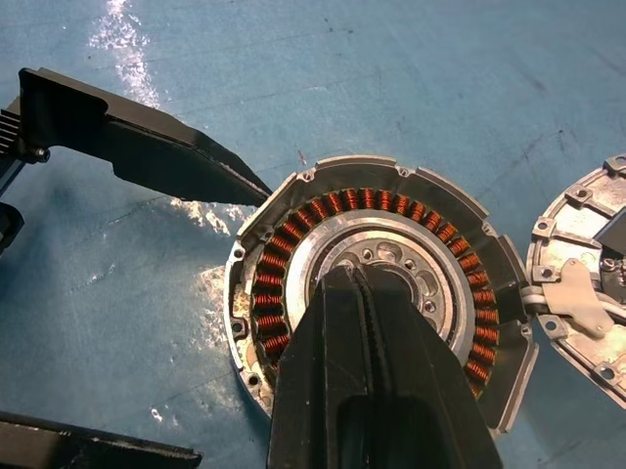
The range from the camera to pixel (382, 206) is 5.4 inches.
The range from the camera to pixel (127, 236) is 5.9 inches.
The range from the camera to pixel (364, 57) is 8.3 inches.
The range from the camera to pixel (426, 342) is 2.7 inches.
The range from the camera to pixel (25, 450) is 2.8 inches.
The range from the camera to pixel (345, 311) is 3.0 inches.
